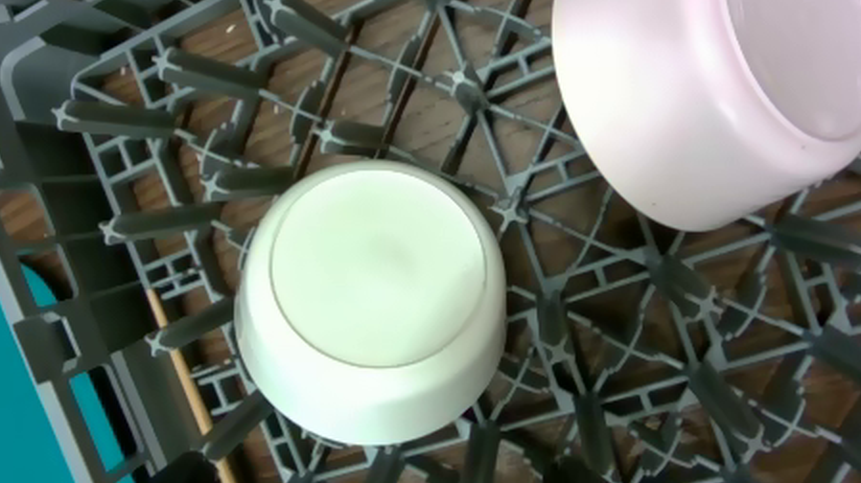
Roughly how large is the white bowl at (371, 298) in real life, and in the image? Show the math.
Real span ≈ 11.0 cm
Edges: (369, 161), (369, 443)
Span in the image = 443 - 161 = 282 px
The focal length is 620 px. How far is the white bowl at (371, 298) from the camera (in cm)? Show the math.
Distance = focal length * real span / span in the image = 620 * 11.0 / 282 = 24.2 cm
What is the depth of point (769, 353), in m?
0.279
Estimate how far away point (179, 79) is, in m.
0.258
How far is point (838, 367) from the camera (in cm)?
24.6
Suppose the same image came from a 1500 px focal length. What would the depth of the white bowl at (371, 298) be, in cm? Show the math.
Distance = focal length * real span / span in the image = 1500 * 11.0 / 282 = 58.5 cm
